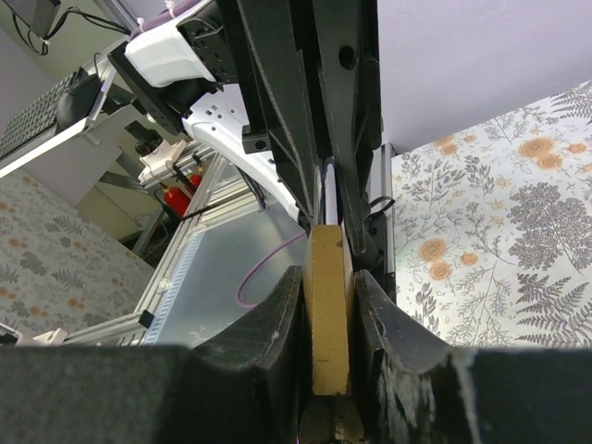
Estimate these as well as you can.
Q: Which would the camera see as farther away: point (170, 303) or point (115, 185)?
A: point (115, 185)
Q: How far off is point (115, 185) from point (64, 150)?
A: approx. 0.552 m
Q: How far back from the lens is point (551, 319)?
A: approx. 0.377 m
